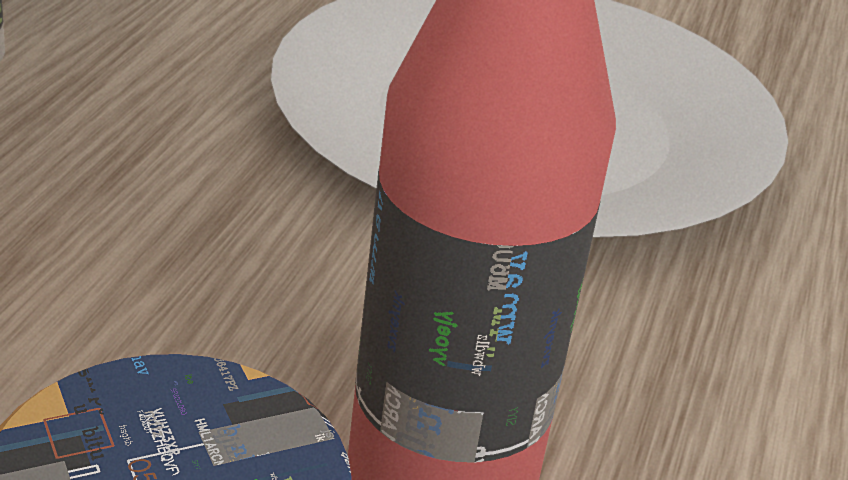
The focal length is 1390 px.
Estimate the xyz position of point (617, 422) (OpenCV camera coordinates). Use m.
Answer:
(0.066, 0.062, 0.473)

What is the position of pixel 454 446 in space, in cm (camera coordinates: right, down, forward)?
(0.9, 5.8, 38.8)

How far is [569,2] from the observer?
32.9 centimetres

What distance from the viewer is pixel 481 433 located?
0.385 m

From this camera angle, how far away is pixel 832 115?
677 mm

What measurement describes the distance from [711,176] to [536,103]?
276mm

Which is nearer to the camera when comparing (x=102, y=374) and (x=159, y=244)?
(x=102, y=374)

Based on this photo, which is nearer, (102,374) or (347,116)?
(102,374)

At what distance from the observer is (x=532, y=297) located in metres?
0.361

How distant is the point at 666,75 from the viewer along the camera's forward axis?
670 mm

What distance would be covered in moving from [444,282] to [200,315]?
16.3 centimetres

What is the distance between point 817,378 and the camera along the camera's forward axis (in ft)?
1.658

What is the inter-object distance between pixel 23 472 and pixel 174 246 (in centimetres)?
26.6

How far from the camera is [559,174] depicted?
34.0 cm

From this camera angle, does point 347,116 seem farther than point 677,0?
No

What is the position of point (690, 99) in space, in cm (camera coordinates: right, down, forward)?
(12.5, -6.6, 65.3)

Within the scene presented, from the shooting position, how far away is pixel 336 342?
0.492 meters

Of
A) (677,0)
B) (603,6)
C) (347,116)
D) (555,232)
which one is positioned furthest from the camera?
(677,0)

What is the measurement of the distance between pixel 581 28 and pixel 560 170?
0.035m

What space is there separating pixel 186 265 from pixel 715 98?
272mm

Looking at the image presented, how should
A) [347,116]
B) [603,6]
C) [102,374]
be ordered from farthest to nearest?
[603,6], [347,116], [102,374]

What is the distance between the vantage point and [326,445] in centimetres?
28.1

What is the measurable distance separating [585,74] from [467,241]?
51mm
